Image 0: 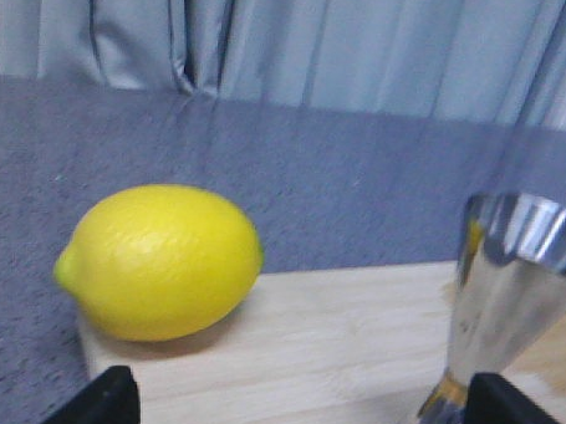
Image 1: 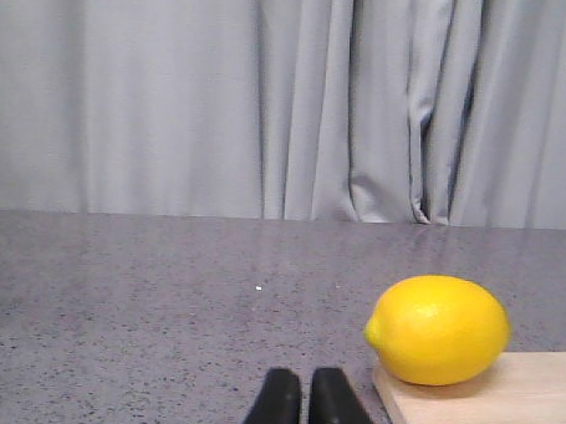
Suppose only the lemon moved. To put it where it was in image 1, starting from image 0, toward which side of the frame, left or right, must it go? right
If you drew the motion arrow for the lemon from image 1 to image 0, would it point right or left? left
